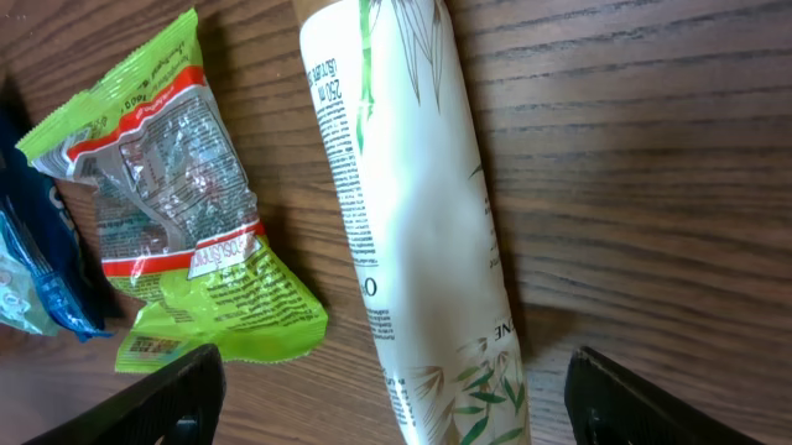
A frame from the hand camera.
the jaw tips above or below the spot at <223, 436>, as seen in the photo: above
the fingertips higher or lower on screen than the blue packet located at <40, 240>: lower
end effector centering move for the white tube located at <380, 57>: left: 4mm and up: 66mm
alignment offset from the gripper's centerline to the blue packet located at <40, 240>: left: 245mm and down: 56mm
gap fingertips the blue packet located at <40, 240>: 304mm
